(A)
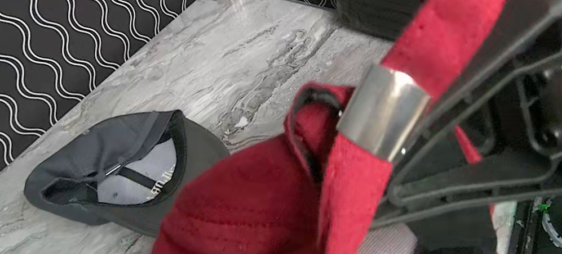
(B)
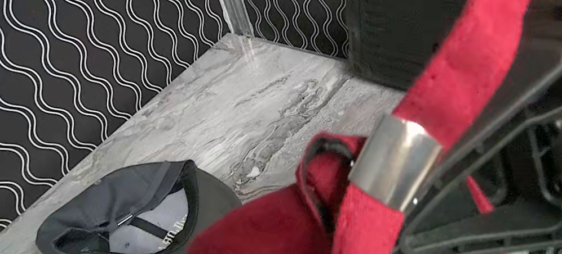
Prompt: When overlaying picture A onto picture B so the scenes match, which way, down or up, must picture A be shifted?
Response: down

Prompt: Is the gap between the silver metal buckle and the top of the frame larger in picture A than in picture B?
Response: no

